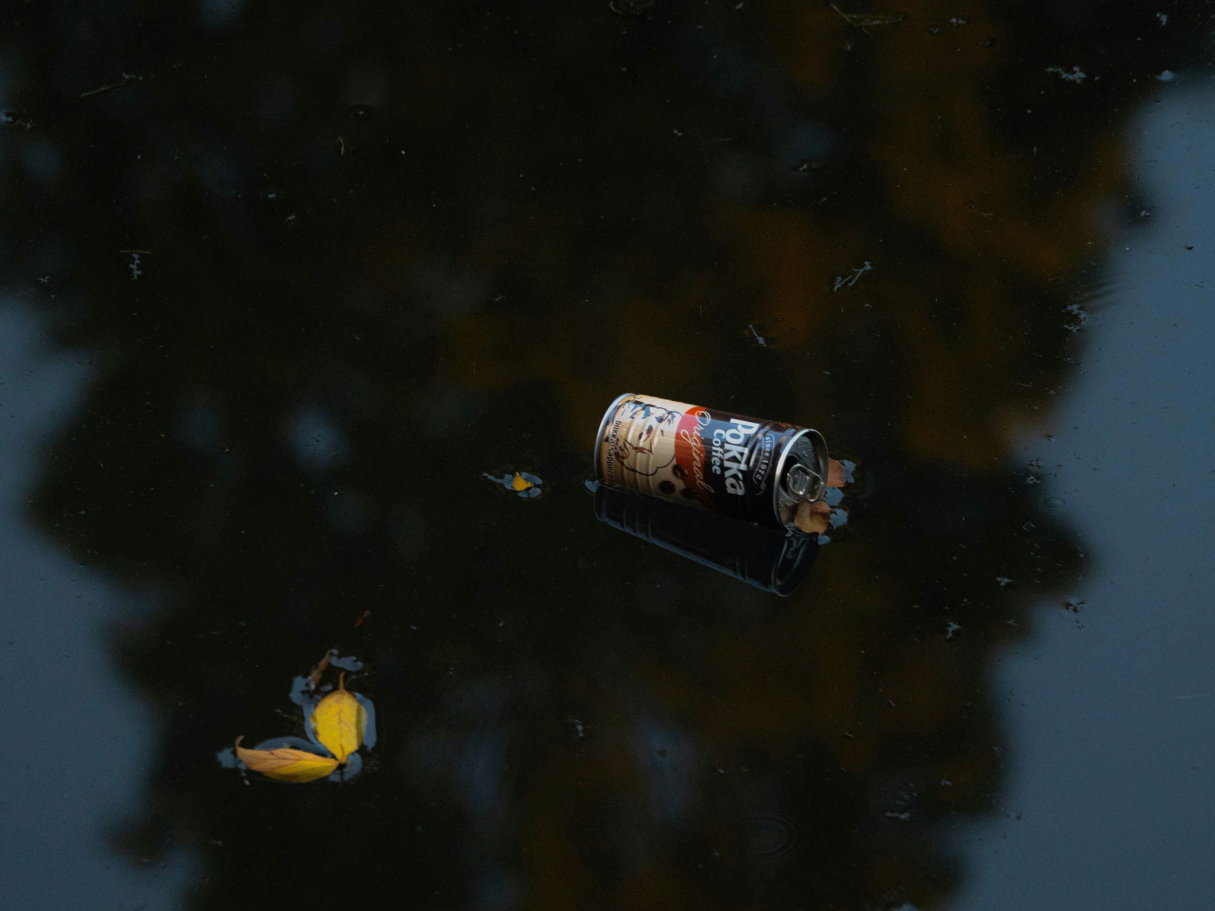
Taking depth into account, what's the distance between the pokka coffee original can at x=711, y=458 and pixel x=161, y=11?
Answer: I'd say 37.0 centimetres.
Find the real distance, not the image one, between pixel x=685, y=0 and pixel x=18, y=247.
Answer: 35.5 centimetres or so.
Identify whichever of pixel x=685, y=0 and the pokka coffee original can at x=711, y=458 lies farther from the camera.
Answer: Pixel x=685, y=0 is the more distant one.
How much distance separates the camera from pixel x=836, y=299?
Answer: About 73.4 centimetres from the camera.
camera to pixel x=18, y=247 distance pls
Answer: It's about 74.8 centimetres away.
